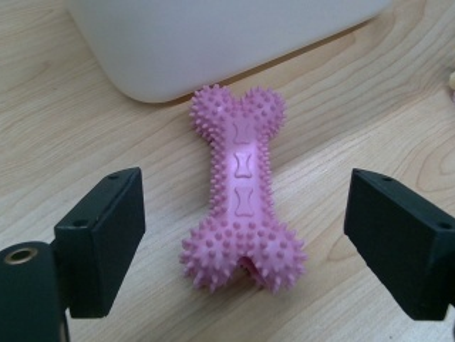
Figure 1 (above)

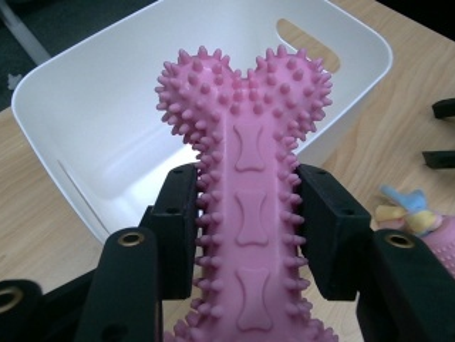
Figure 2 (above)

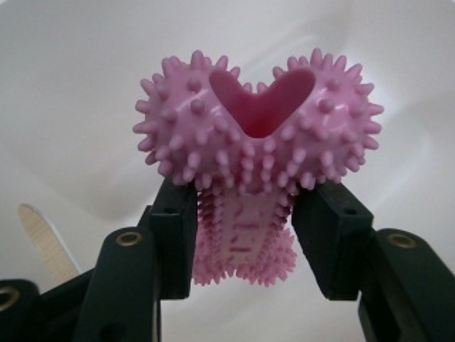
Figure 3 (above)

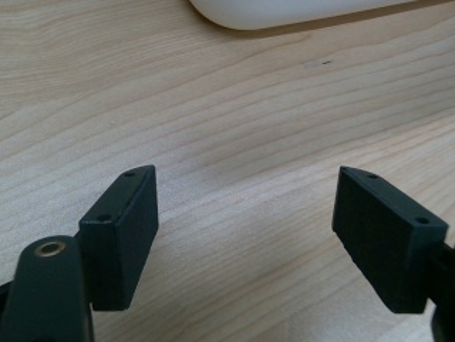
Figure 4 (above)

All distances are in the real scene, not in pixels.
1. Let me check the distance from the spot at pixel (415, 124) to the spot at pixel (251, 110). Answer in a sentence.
Going straight from the spot at pixel (415, 124) to the spot at pixel (251, 110) covers 86 millimetres.
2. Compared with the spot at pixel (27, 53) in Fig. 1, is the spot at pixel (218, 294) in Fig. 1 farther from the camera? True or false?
False.
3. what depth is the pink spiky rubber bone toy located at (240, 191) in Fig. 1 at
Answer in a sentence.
The scene depth at the pink spiky rubber bone toy located at (240, 191) in Fig. 1 is 149 millimetres.
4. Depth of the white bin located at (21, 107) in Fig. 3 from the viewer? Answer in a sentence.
From the lens, the white bin located at (21, 107) in Fig. 3 is about 143 millimetres away.
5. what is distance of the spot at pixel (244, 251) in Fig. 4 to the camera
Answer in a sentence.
The spot at pixel (244, 251) in Fig. 4 has a depth from the camera of 116 millimetres.
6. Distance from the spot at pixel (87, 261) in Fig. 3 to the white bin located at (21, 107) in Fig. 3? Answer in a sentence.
A string stretched from the white bin located at (21, 107) in Fig. 3 to the spot at pixel (87, 261) in Fig. 3 would measure 83 millimetres.
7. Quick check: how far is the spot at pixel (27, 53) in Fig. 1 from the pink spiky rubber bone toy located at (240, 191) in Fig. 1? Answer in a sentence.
The direct distance between the spot at pixel (27, 53) in Fig. 1 and the pink spiky rubber bone toy located at (240, 191) in Fig. 1 works out to 201 millimetres.
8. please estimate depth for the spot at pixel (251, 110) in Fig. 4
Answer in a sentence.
From the look of it, the spot at pixel (251, 110) in Fig. 4 is 147 millimetres from the camera.
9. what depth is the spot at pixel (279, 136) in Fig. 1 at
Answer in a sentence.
The camera is separated from the spot at pixel (279, 136) in Fig. 1 by 203 millimetres.
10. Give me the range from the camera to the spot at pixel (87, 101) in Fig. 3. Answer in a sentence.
The image puts the spot at pixel (87, 101) in Fig. 3 at a depth of 174 millimetres.
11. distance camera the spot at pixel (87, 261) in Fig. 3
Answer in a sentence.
Relative to the camera, the spot at pixel (87, 261) in Fig. 3 sits at a depth of 157 millimetres.
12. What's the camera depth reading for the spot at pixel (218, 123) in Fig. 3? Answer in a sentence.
Measured from the camera, the spot at pixel (218, 123) in Fig. 3 is 76 millimetres away.
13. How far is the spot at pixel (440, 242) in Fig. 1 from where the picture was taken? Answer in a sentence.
The estimated depth of the spot at pixel (440, 242) in Fig. 1 from the camera is 66 millimetres.
